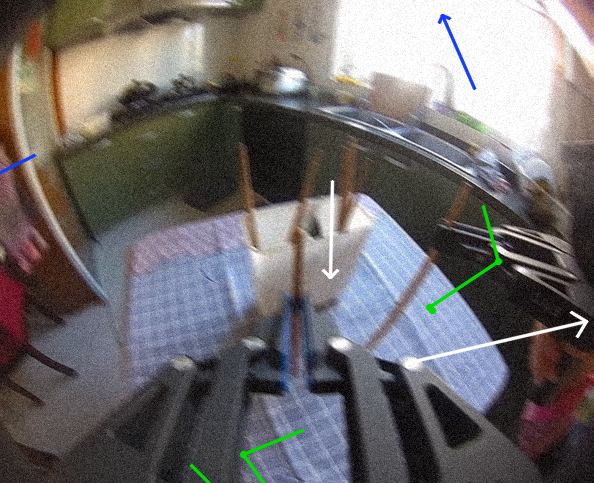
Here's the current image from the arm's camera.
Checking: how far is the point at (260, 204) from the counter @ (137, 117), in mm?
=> 1128 mm
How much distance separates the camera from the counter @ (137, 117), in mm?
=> 1073 mm
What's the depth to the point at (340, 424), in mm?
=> 217 mm
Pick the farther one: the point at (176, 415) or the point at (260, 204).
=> The point at (260, 204)
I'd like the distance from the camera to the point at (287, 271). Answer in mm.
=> 243 mm
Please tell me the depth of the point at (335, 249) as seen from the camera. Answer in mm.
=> 248 mm
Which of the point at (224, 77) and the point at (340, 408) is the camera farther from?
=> The point at (224, 77)
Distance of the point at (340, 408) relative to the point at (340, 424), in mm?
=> 24 mm
